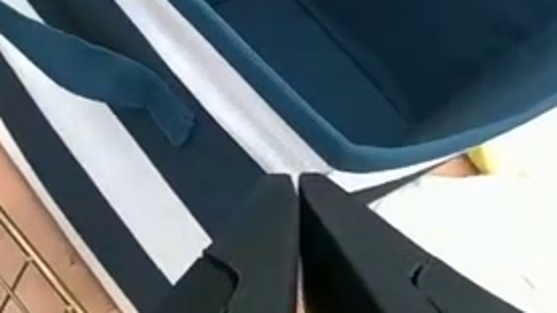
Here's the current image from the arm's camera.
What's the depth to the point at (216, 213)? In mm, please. Depth: 269 mm.
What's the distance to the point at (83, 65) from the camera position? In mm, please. 244 mm, roughly.
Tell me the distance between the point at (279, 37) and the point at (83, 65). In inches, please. About 14.7 in apart.
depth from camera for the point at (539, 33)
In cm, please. It's roughly 51.2 cm from the lens.
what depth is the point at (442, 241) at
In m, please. 0.493 m.
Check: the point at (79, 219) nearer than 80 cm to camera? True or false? True
